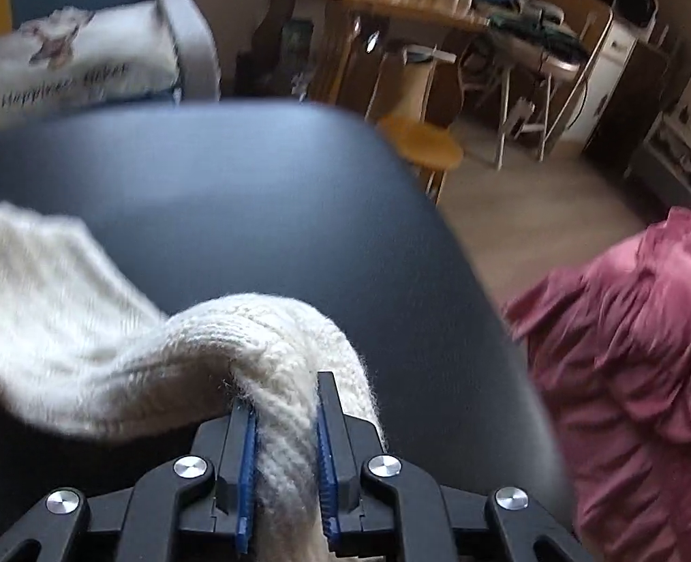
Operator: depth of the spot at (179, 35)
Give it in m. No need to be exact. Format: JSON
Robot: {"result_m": 0.58}
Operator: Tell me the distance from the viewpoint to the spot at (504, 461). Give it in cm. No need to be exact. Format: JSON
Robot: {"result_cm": 24}
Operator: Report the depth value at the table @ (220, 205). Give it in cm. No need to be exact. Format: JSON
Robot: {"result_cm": 33}
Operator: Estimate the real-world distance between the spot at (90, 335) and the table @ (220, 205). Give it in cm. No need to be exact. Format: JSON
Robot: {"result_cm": 16}
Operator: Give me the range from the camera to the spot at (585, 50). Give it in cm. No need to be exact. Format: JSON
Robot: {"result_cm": 125}
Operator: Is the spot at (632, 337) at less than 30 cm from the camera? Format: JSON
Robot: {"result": false}
